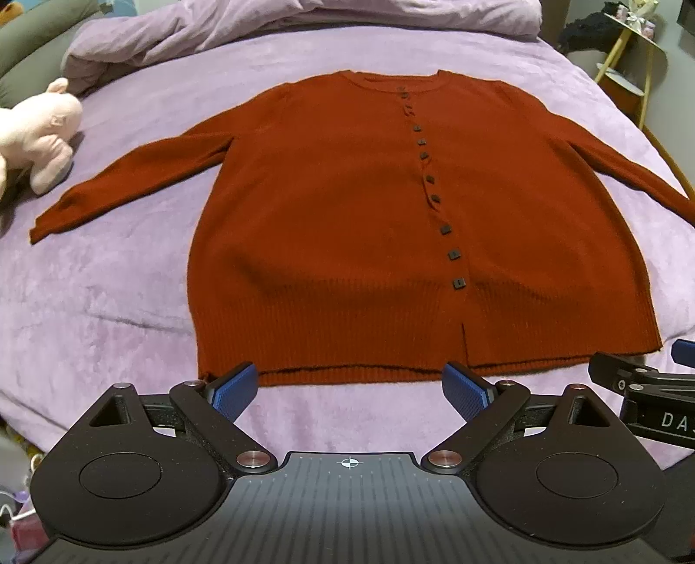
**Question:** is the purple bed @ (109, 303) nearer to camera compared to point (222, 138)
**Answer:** yes

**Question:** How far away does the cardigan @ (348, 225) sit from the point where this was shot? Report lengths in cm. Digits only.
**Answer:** 29.0

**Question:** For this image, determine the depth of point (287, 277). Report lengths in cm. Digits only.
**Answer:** 26.1

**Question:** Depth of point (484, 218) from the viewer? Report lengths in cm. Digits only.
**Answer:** 28.9

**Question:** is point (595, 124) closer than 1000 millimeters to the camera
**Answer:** yes

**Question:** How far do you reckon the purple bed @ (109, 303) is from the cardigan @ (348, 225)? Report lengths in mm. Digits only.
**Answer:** 261

